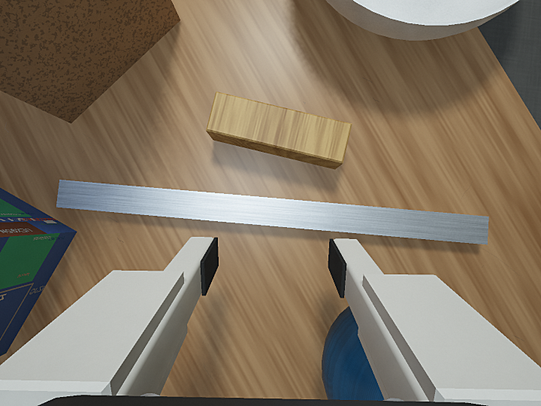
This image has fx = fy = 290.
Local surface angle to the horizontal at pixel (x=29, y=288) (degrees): 90
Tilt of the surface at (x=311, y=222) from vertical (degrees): 90
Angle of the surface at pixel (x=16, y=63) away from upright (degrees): 0
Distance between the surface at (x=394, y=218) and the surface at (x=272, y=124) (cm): 8.4
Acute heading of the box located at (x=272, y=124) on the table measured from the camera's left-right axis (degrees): 14
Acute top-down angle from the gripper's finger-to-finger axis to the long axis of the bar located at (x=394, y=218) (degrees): 4
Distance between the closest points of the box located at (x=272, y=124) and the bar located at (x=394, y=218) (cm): 2.0
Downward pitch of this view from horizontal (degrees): 87
